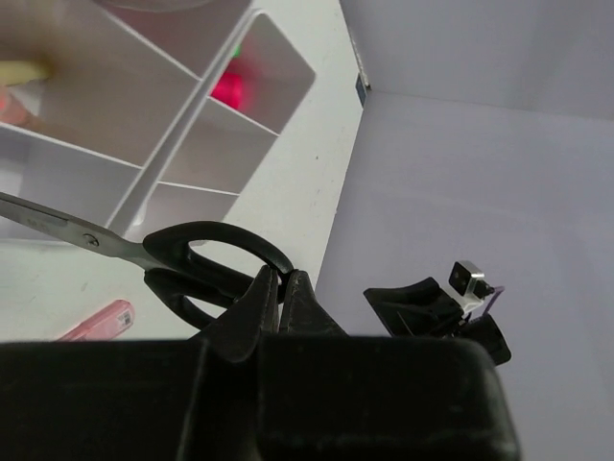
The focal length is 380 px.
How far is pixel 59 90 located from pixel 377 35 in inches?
26.87

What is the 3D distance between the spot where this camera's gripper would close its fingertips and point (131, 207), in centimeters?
11.4

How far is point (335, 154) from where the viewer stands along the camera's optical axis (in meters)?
0.80

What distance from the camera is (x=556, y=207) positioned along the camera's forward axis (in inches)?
32.16

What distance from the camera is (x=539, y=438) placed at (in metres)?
0.77

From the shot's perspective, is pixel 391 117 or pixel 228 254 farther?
pixel 391 117

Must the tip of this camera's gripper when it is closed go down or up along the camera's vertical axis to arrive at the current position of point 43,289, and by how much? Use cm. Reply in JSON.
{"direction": "down", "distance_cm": 2.2}

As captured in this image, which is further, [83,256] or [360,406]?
[83,256]

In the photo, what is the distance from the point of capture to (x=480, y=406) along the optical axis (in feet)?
0.10

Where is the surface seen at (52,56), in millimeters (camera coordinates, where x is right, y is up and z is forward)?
(-133, 95, 200)

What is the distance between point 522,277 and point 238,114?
809 millimetres

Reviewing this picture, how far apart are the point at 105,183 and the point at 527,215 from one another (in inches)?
34.63

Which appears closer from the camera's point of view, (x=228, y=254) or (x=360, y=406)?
(x=360, y=406)

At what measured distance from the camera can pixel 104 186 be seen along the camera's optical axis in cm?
20.5

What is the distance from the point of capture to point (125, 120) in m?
0.20

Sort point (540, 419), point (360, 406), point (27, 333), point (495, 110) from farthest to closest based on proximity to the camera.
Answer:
point (495, 110)
point (540, 419)
point (27, 333)
point (360, 406)

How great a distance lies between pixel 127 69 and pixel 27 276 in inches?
6.14

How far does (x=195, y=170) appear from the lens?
0.31 m

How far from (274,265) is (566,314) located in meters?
0.88

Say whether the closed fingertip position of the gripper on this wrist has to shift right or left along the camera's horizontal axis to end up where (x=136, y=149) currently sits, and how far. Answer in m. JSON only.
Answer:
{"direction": "left", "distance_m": 0.082}

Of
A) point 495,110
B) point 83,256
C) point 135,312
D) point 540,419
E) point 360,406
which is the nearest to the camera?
point 360,406

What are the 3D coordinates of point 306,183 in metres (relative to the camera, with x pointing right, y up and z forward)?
(0.012, 0.091, 0.684)

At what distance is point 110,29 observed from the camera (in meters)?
0.15

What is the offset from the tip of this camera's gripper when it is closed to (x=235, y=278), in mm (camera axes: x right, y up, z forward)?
(-21, -1, 7)

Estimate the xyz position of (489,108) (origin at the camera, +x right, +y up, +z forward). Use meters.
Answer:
(0.452, 0.300, 0.889)

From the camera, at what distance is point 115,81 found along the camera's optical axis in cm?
20.1
